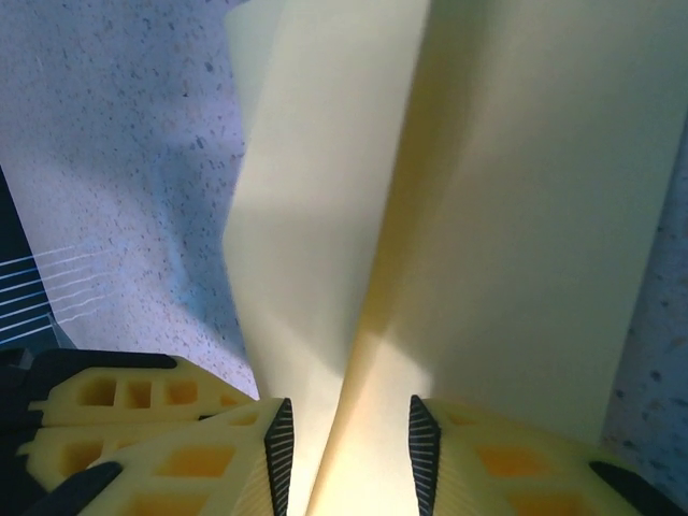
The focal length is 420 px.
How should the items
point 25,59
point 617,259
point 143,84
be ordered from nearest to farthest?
point 617,259 → point 143,84 → point 25,59

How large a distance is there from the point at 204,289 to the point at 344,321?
0.313ft

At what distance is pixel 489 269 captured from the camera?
0.07 m

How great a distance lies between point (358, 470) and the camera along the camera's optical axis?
0.404ft

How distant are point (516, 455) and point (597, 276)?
0.03 metres

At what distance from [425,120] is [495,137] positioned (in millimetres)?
14

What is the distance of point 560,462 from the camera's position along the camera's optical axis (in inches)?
2.43

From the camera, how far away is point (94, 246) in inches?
11.74

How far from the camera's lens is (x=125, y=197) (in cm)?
21.6

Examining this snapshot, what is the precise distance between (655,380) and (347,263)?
0.06m

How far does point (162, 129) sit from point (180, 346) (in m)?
0.12

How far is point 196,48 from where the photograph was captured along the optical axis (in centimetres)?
12.8

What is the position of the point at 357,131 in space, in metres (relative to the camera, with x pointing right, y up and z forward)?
(0.002, 0.027, 0.087)

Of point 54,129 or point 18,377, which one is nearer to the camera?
point 18,377

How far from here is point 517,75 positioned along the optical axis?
0.207 feet

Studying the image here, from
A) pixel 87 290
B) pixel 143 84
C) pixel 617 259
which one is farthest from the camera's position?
pixel 87 290

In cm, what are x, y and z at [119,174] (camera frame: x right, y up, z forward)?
(-11.5, 4.5, 21.3)

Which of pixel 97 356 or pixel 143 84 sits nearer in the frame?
pixel 97 356

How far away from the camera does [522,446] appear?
2.62 inches

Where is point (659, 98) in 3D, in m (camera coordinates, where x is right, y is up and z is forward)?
(0.041, 0.021, 0.054)

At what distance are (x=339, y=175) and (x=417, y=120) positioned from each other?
0.077ft

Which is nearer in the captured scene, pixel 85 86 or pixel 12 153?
pixel 85 86

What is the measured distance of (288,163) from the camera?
106 millimetres
